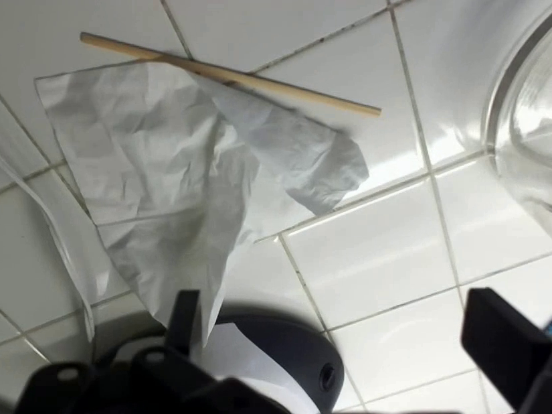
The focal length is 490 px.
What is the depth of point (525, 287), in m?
0.401
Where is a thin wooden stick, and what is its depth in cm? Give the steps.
Location: (216, 72)
Edge pixels: (80, 38), (379, 114)
Size in pixels = √((379 - 80)² + (114 - 38)²) = 309 px
Actual size ≈ 18.3 cm
Distance from the camera = focal length · actual size / size in pixels = 490 · 18.3 / 309 = 29.0 cm
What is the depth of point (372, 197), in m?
0.343
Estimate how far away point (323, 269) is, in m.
0.380
